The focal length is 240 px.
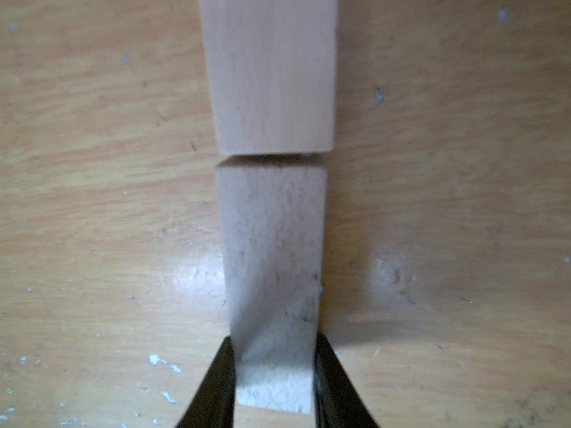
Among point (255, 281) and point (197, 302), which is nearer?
point (255, 281)

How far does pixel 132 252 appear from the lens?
0.282ft

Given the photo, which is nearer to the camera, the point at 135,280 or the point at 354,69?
the point at 354,69

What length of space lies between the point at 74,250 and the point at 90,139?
44mm

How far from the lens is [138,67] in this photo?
0.065m

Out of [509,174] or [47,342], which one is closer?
[509,174]

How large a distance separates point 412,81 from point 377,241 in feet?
0.138

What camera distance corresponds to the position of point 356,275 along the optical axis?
0.270 ft

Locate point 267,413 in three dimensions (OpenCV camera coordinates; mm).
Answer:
(-9, 86, 111)

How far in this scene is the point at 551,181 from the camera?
0.070 meters

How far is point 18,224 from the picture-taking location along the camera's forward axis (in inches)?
3.37

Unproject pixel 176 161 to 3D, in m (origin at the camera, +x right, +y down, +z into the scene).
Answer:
(-0.035, -0.015, 0.073)

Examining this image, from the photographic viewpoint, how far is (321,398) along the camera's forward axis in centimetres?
8.0

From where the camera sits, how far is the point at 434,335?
0.089 m

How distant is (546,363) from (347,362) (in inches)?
2.60

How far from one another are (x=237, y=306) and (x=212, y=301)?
0.071ft

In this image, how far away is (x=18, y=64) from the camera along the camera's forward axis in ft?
0.216

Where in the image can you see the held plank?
[271,240]
